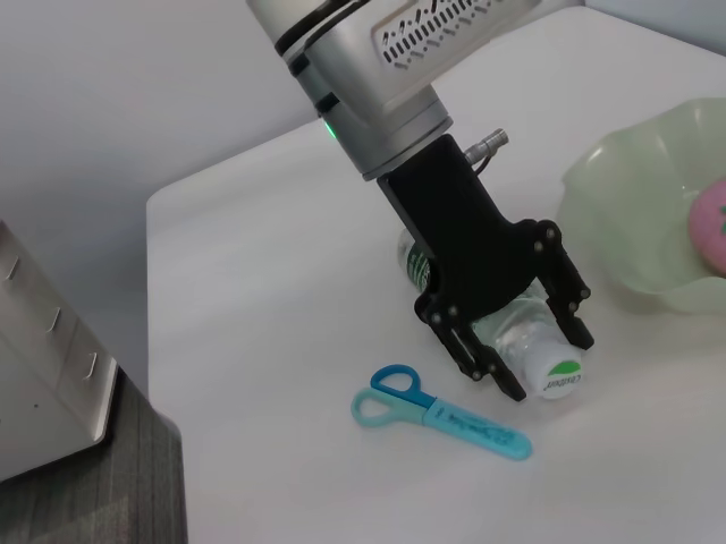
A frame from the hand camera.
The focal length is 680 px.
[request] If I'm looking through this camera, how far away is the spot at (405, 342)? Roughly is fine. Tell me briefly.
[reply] Close to 491 mm.
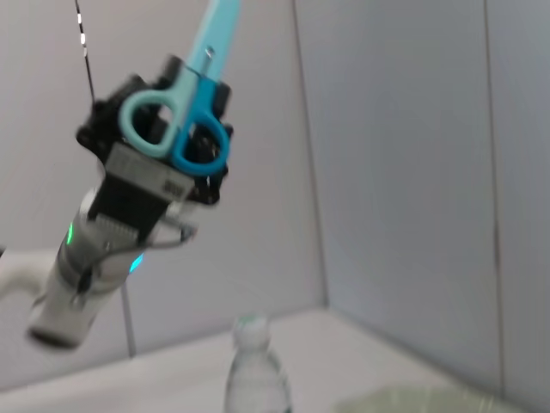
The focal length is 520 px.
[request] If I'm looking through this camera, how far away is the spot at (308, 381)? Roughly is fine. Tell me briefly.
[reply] Close to 752 mm.
